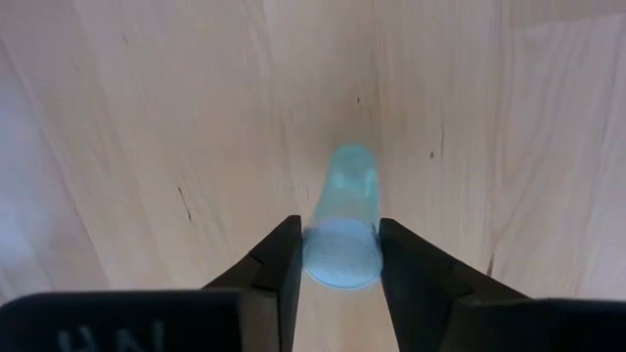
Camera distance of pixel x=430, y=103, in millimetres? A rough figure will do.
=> 142 millimetres
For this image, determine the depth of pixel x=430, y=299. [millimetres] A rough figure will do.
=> 66 millimetres
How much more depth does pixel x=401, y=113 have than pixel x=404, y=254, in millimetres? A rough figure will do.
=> 66 millimetres
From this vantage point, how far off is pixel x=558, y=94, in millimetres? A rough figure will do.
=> 133 millimetres
